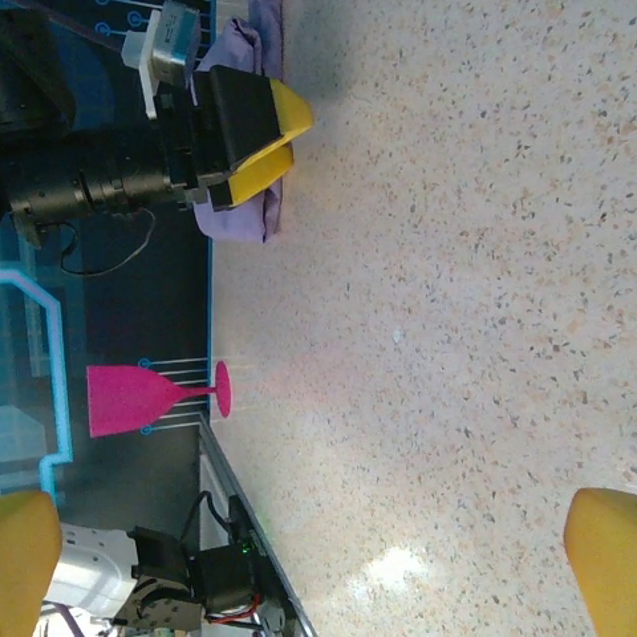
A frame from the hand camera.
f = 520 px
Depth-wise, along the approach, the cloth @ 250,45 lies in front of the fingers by 43.8 centimeters.
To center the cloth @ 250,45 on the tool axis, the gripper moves 4.9 centimeters to the left and 9.0 centimeters up.
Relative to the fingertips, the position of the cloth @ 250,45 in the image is higher.
